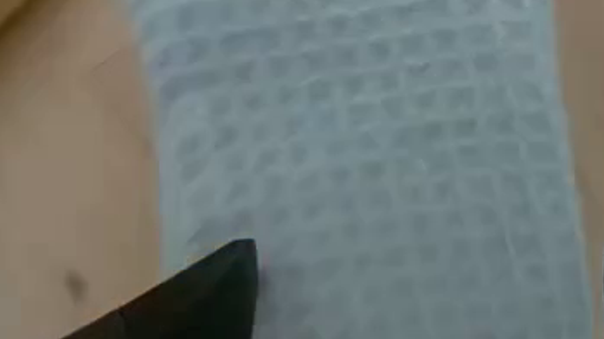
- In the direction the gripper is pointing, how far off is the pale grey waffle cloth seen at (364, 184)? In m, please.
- about 0.03 metres
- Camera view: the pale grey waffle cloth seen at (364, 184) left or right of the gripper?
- left
